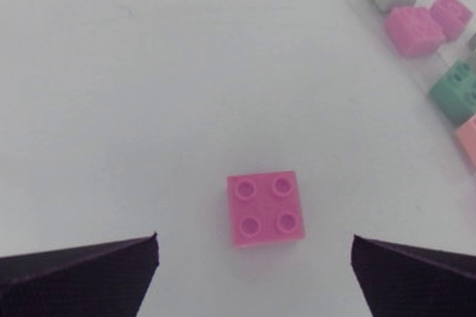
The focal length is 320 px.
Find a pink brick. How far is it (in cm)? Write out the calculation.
Pixel: (265, 207)
Edge pixels: (260, 173), (269, 244)
Apparent size = √((269 - 260)² + (244 - 173)²) = 72 px
Physical size ≈ 3.1 cm
Distance = focal length × physical size / apparent size = 320 × 3.1 / 72 = 13.8 cm
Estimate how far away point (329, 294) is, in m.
0.14
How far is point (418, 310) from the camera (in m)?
0.06
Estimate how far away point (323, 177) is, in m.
0.17
